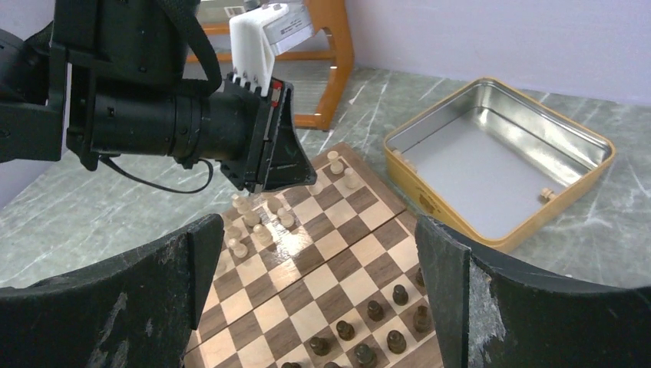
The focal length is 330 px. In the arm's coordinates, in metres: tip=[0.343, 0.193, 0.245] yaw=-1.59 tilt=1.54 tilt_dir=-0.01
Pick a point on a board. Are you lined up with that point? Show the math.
Board: at (263, 341)
Where the gripper would land if it went straight down: (372, 338)
Error right in the image ≈ -0.109 m
Error up in the image ≈ 0.002 m
Image right, in the arm's axes = (cos(yaw), sin(yaw)) = (cos(-1.59), sin(-1.59)) = (-0.019, -1.000)
Image up, in the arm's axes = (-sin(yaw), cos(yaw)) = (1.000, -0.019)
Move = error right * image right + error up * image up = -0.109 * (-0.019, -1.000) + 0.002 * (1.000, -0.019) = (0.004, 0.109) m
New position = tip + move = (0.343, 0.193) + (0.004, 0.109) = (0.347, 0.302) m
Distance to move = sqrt(0.004^2 + 0.109^2) = 0.109 m
Lined up (within 0.02 m)? 0.109 >= 0.02, so no
